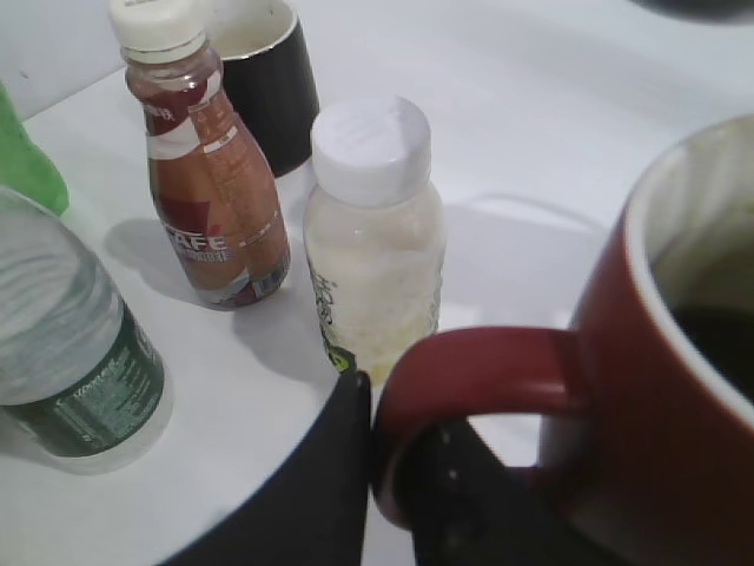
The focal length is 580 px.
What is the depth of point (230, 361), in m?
0.290
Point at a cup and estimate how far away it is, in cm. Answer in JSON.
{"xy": [645, 466], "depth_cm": 8.0}
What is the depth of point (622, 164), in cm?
37.5
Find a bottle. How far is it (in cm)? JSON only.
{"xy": [372, 218], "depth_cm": 19.4}
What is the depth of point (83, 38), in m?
0.461
